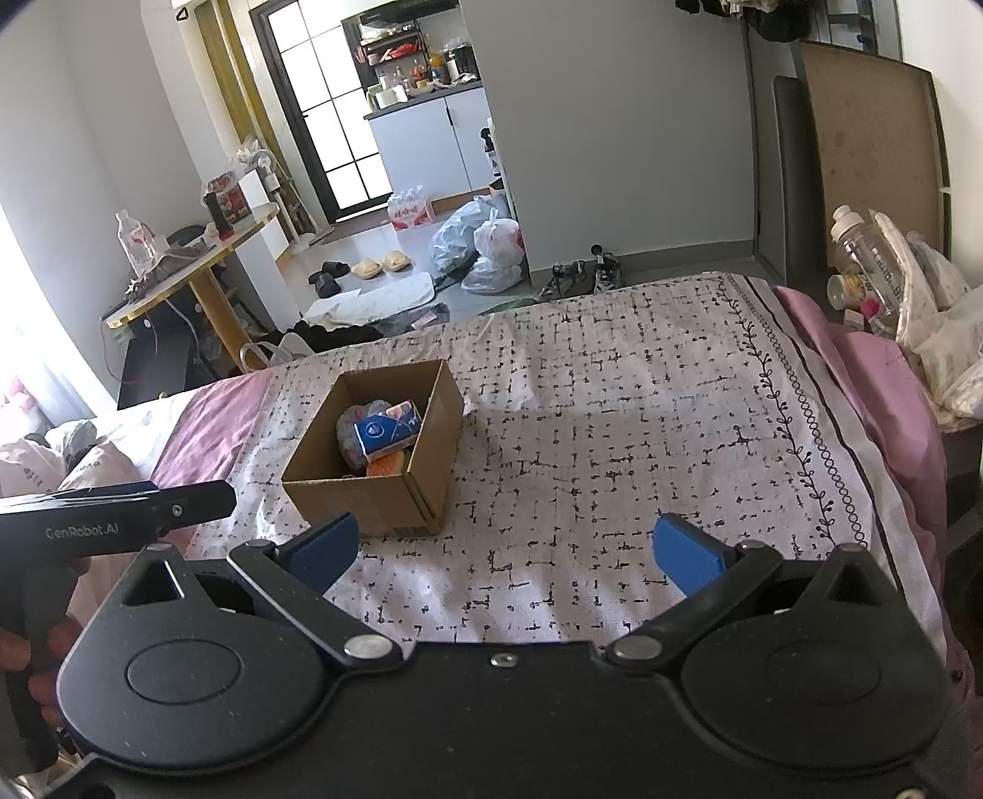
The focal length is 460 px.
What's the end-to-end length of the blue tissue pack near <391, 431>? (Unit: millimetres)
Approximately 73 millimetres
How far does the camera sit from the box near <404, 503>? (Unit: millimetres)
Approximately 427 millimetres
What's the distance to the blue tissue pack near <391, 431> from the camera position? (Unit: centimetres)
Approximately 49 centimetres
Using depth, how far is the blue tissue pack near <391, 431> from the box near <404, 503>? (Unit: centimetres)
Approximately 10 centimetres
